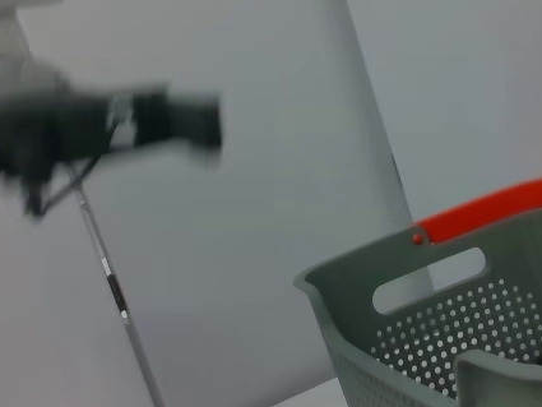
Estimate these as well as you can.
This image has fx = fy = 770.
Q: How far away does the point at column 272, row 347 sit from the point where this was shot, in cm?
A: 89.8 cm
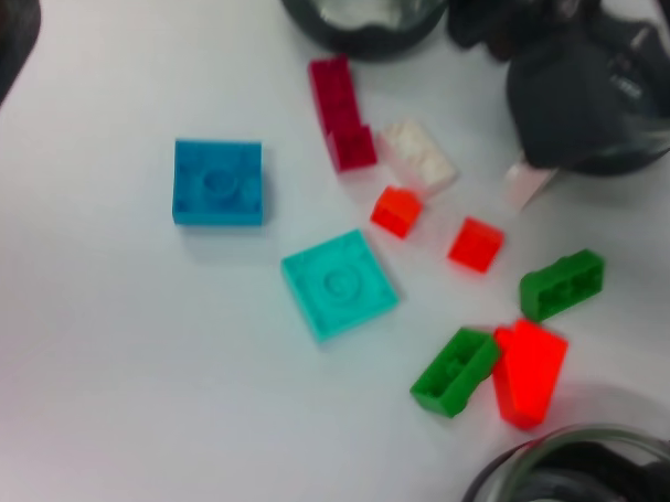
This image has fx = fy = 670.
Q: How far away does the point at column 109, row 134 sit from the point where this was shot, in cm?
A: 25.9 cm
